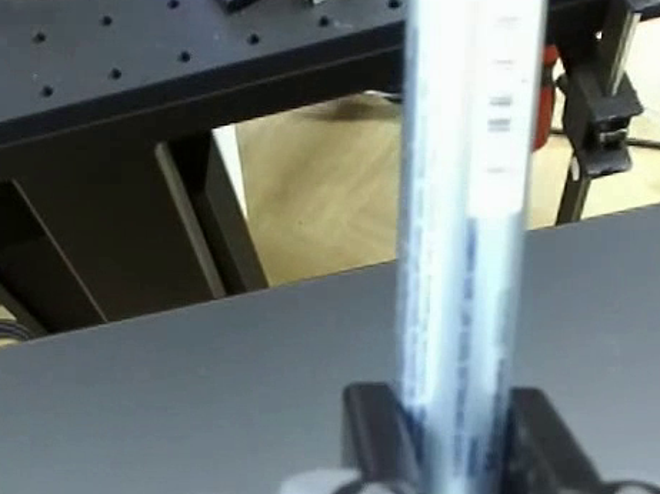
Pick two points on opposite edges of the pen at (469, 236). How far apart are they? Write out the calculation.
Actual size ≈ 1.7 cm
Edges: (400, 230), (523, 242)
Size in the image = sqrt((523 - 400)^2 + (242 - 230)^2) = 124 px
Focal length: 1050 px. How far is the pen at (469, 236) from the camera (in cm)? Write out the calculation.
Depth = focal length * actual size / size in the image = 1050 * 1.7 / 124 = 14.4 cm
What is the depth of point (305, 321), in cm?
42.5
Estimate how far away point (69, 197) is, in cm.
58.5
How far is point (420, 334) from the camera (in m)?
0.15
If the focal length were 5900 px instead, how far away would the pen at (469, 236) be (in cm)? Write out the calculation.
Depth = focal length * actual size / size in the image = 5900 * 1.7 / 124 = 80.9 cm
